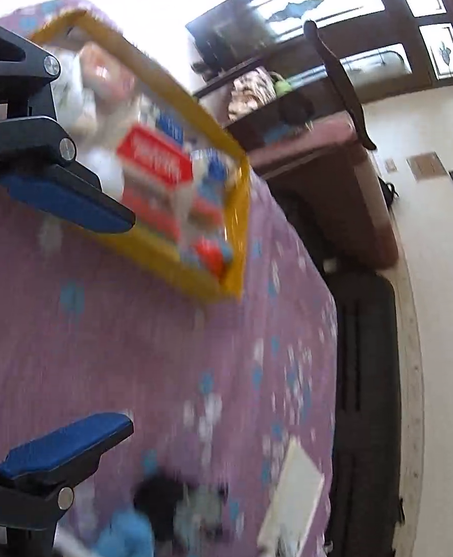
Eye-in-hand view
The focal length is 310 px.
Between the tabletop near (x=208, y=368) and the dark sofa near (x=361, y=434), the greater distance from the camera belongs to the dark sofa.
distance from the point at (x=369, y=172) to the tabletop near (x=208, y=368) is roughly 137.0cm
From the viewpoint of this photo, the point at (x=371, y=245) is 167.4cm away.
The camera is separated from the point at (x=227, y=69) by 253.4cm.
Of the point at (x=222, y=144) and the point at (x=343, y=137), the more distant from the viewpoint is the point at (x=343, y=137).
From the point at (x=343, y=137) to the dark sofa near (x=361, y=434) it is 133.5cm.
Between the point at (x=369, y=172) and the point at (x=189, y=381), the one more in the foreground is the point at (x=189, y=381).
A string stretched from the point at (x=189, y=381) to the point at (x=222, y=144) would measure 31.2cm.
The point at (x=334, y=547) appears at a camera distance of 96.0cm.
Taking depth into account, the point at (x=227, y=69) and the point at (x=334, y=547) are 361.3cm apart.
